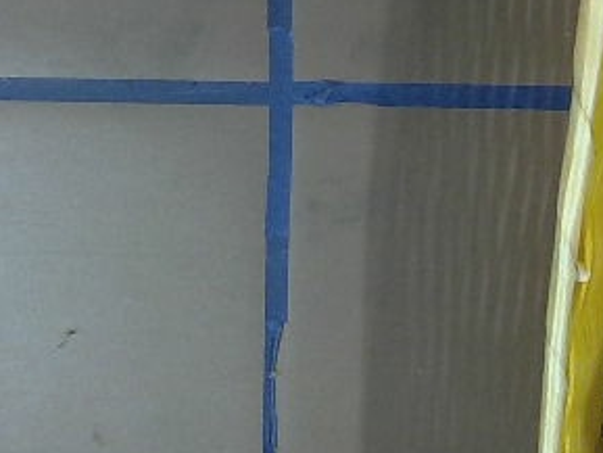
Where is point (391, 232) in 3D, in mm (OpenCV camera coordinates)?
(38, 3, 416)

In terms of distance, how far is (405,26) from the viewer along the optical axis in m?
0.40

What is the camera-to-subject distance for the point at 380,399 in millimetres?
435

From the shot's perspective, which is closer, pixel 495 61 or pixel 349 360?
pixel 495 61

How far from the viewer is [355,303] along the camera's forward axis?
0.42m

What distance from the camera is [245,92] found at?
1.329 feet

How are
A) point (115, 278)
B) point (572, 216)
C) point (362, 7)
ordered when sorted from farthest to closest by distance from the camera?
point (115, 278) > point (362, 7) > point (572, 216)

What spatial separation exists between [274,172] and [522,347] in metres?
0.13

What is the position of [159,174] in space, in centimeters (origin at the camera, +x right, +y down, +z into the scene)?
(-6.1, -2.2, 41.5)

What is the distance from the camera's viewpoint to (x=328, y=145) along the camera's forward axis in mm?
409

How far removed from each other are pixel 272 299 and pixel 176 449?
0.09 metres

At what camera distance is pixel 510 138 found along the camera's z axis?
404 mm

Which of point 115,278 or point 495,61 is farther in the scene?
point 115,278

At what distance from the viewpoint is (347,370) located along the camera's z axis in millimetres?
432

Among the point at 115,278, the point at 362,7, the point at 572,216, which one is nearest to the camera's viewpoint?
the point at 572,216

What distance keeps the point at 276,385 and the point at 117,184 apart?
114 millimetres

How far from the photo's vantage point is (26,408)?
44.4cm

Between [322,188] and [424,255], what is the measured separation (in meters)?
0.05

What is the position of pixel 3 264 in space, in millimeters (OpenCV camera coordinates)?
(-132, 17, 428)

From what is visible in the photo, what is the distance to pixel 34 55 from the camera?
0.41 metres

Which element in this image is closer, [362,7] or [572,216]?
[572,216]

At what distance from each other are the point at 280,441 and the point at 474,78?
0.601 feet

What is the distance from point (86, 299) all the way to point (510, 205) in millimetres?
189
